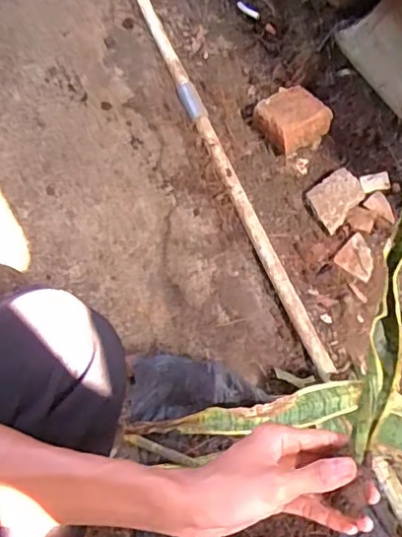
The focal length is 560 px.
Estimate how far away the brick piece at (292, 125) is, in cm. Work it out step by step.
Edges: (272, 94), (316, 144)
Physical span ≈ 9.6 cm
Span in pixels = √((316 − 272)² + (144 − 94)²) = 67 px
Distance from the camera = focal length × physical span / span in pixels = 560 × 9.6 / 67 = 80.2 cm
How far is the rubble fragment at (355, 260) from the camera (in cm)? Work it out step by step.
Edges: (338, 250), (371, 276)
Physical span ≈ 5.4 cm
Span in pixels = √((371 − 338)² + (276 − 250)²) = 42 px
Distance from the camera = focal length × physical span / span in pixels = 560 × 5.4 / 42 = 72.0 cm
